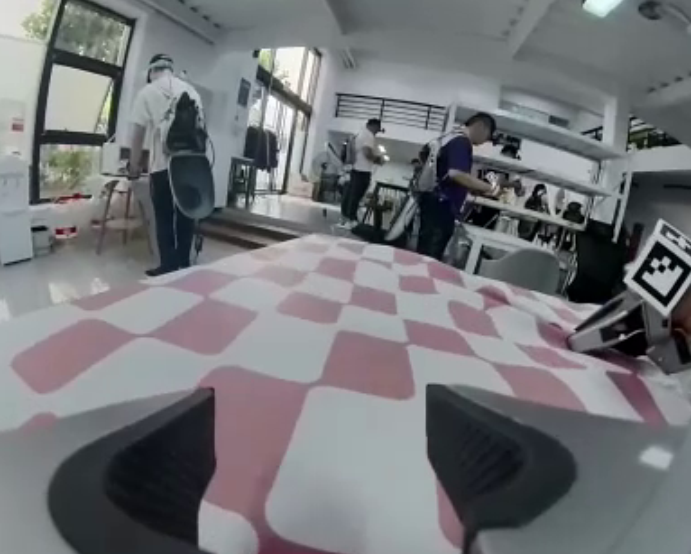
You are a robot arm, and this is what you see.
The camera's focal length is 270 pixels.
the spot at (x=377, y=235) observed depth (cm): 279
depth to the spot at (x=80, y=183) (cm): 216
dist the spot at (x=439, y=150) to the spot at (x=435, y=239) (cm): 68
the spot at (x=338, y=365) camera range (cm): 22
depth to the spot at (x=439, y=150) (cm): 189
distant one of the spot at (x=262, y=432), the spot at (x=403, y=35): spot at (x=403, y=35)
